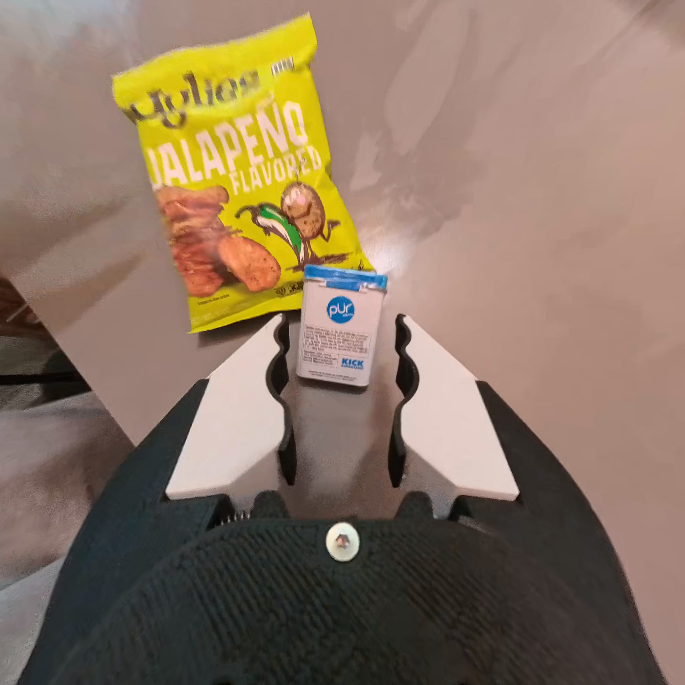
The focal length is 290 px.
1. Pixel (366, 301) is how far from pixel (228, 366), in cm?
About 10.1 cm.
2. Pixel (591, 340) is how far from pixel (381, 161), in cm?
About 20.6 cm.
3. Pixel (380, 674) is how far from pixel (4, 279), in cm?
About 107.2 cm.
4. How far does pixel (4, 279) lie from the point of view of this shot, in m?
About 0.695 m.
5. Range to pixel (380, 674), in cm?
About 3.7 cm.
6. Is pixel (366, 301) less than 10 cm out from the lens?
No.
